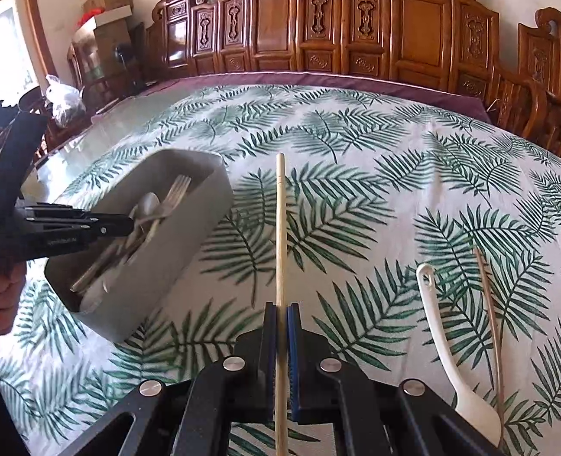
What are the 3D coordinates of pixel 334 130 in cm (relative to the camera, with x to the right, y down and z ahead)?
(8.3, -15.1, 38.7)

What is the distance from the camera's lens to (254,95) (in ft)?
1.824

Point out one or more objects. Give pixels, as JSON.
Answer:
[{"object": "chopstick", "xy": [280, 223]}, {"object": "bench", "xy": [421, 29]}]

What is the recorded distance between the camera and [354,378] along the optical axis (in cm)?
6.9

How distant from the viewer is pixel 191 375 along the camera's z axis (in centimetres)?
16.5

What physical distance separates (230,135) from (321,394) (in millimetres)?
413

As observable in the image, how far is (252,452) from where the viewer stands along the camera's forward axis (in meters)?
0.124

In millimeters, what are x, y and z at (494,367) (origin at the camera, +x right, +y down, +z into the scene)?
(165, 102, 133)

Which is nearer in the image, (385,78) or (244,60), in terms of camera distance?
(385,78)

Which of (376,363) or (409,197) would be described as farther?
(409,197)

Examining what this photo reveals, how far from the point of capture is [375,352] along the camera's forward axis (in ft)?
0.537

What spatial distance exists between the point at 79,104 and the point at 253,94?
155.9 cm

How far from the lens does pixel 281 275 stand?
0.441 feet

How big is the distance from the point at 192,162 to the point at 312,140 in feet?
0.572

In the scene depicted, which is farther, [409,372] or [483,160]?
[483,160]

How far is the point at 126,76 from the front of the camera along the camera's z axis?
138.6 cm

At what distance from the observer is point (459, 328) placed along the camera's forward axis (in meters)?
0.162
